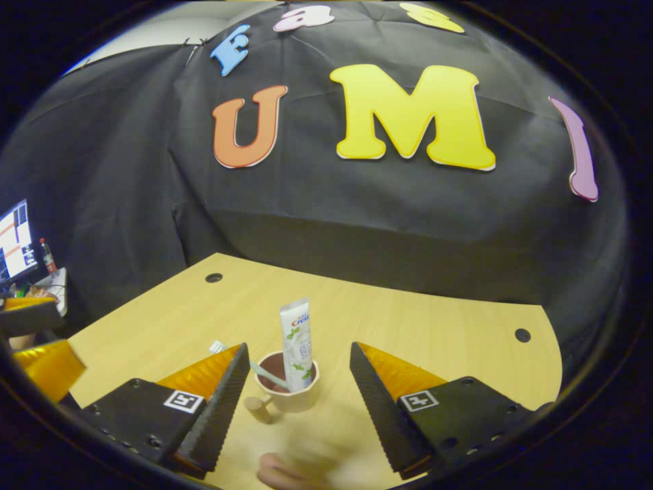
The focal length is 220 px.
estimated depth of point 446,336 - 35.2cm
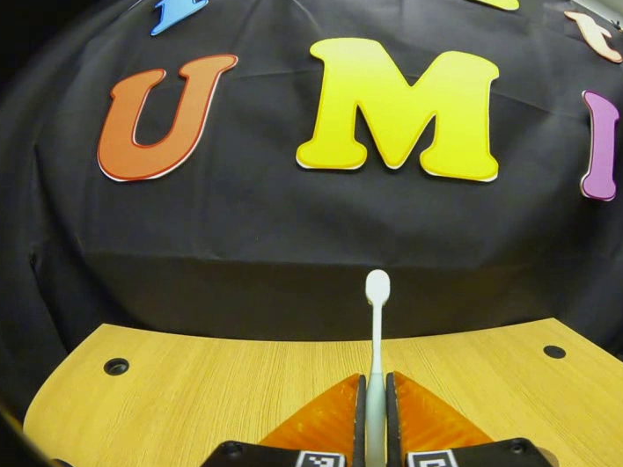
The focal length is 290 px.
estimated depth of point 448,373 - 34.9cm
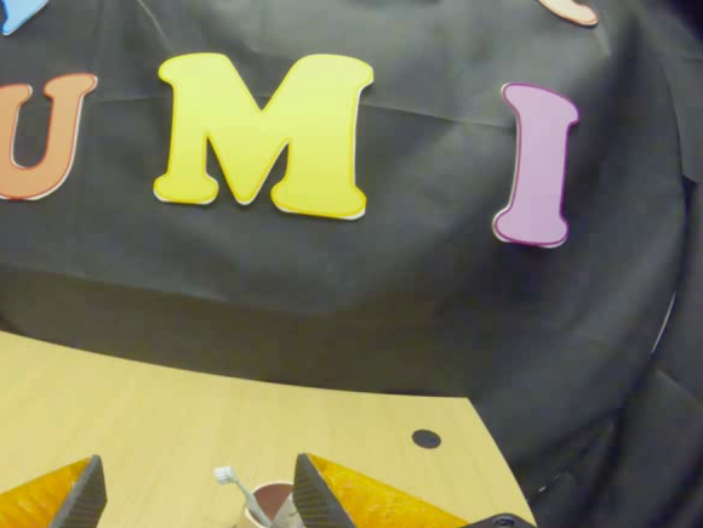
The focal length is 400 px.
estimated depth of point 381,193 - 61.4cm
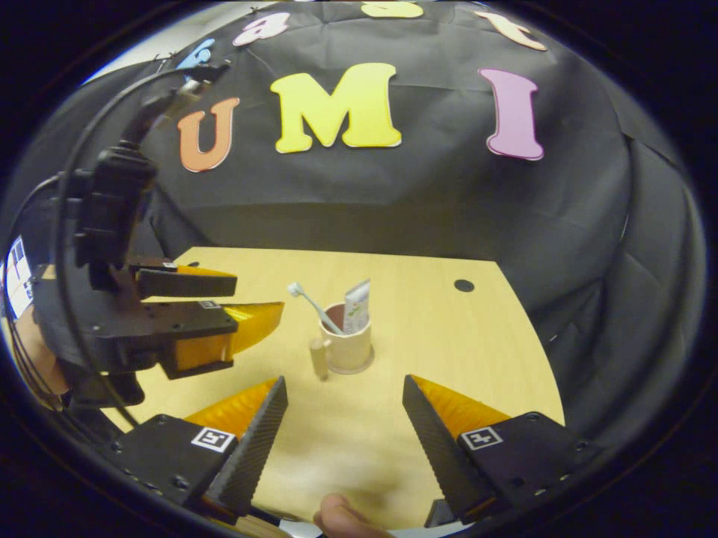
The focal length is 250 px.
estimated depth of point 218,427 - 7.0cm
